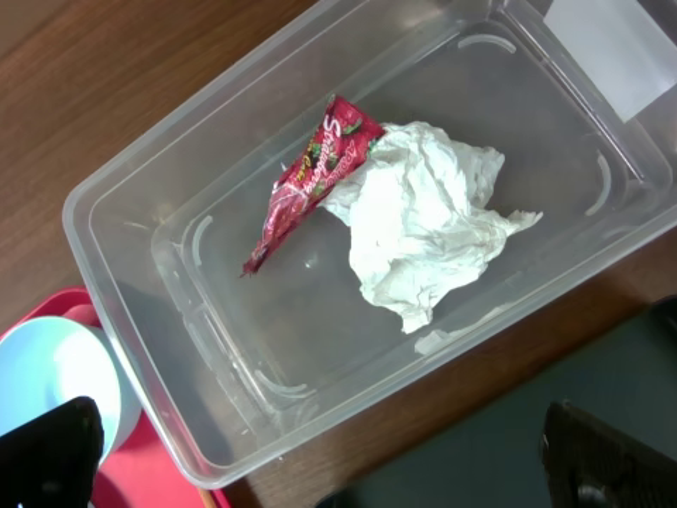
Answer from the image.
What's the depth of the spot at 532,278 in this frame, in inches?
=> The depth is 11.8 in.
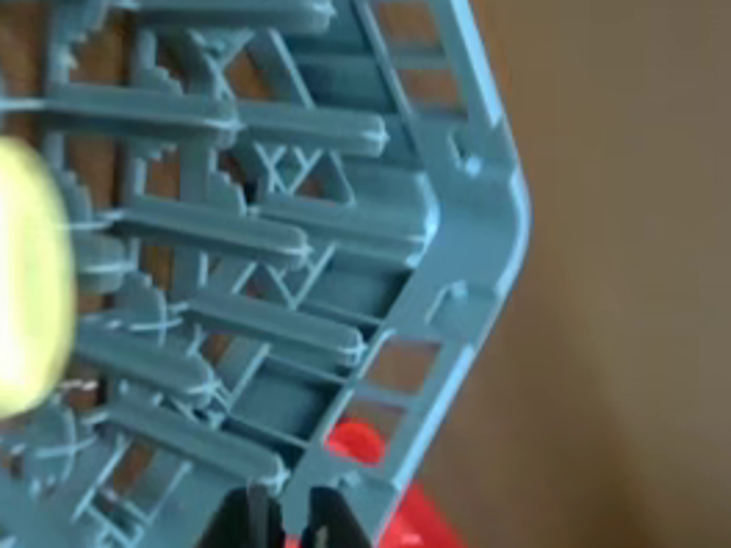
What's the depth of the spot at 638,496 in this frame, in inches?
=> The depth is 38.4 in.
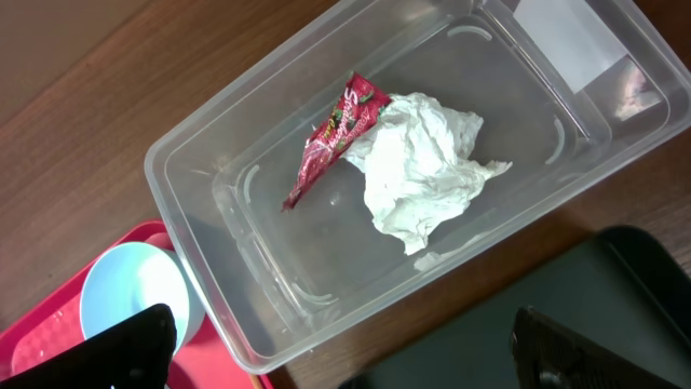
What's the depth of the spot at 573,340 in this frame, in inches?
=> The depth is 2.8 in.
